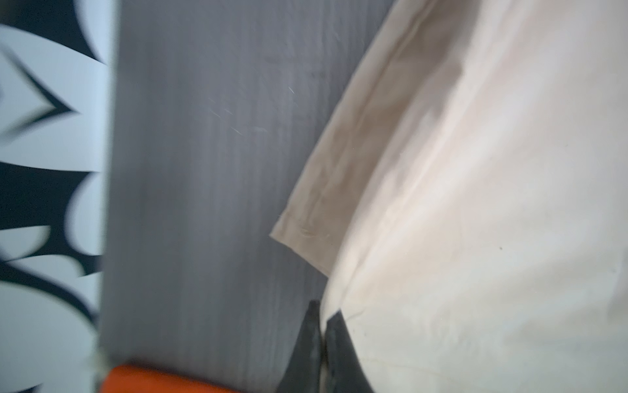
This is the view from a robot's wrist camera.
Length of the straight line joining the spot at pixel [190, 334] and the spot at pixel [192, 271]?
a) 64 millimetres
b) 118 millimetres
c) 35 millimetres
a) 64 millimetres
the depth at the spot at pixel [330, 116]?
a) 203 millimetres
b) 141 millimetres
a) 203 millimetres
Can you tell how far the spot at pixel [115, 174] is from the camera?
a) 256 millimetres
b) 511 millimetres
a) 256 millimetres
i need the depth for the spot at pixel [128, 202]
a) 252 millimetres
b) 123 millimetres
a) 252 millimetres
